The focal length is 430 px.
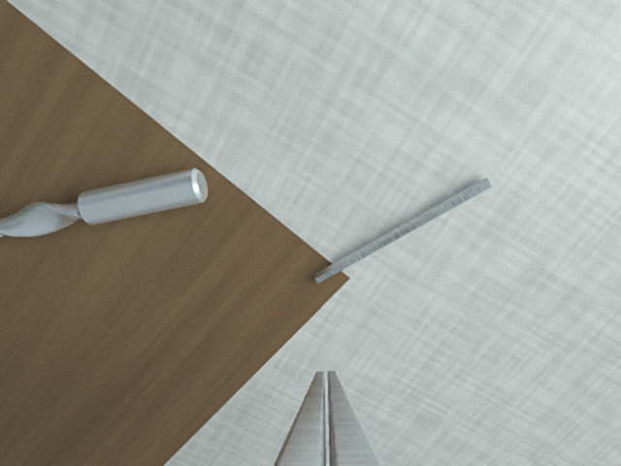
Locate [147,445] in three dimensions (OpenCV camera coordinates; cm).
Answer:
(-8.1, 10.5, 21.2)

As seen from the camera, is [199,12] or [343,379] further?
[343,379]

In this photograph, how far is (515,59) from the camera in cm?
14.7

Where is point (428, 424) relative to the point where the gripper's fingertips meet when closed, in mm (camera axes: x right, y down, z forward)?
(51, 44, 66)

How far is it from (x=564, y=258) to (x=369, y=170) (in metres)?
0.086

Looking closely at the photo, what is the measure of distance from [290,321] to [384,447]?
8.2 cm

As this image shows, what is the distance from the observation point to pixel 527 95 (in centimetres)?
15.1

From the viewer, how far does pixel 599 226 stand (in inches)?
6.53

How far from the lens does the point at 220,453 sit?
0.213 m

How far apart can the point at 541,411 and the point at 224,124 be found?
188 mm

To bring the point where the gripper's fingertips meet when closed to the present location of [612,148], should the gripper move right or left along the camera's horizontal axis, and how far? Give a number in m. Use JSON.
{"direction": "right", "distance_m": 0.105}

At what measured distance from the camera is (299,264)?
0.576 feet

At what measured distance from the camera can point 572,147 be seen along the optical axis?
0.512ft

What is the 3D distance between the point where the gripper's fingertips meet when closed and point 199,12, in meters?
0.129

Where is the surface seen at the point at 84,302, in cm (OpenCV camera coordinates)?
(-9.8, 3.0, 18.6)

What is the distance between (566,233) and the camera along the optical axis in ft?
0.549

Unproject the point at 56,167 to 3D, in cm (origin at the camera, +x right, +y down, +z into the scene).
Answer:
(-9.8, -2.5, 16.6)

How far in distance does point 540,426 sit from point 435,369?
0.060 m

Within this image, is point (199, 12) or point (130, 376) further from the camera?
point (130, 376)

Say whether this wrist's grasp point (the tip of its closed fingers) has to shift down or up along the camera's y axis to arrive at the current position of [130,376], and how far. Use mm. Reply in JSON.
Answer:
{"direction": "down", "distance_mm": 20}

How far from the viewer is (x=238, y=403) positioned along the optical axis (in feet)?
0.663

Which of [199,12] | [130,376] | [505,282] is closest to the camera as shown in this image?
[199,12]

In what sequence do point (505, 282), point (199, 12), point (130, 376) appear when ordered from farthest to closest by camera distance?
point (130, 376) → point (505, 282) → point (199, 12)

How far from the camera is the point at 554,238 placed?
0.168 meters

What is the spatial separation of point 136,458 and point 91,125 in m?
0.163

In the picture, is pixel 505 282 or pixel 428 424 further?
pixel 428 424

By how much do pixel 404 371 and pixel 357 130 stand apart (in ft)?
0.356
